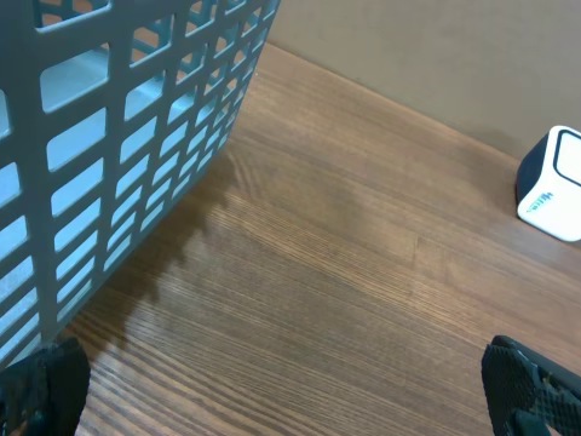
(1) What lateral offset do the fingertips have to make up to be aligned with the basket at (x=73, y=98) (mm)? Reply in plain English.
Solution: Compared with the fingertips, the basket at (x=73, y=98) sits off to the side by 62 millimeters to the left.
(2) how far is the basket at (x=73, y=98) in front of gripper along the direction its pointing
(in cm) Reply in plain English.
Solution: Along the gripper's pointing direction, the basket at (x=73, y=98) lies ahead of the fingertips by 4.5 centimeters.
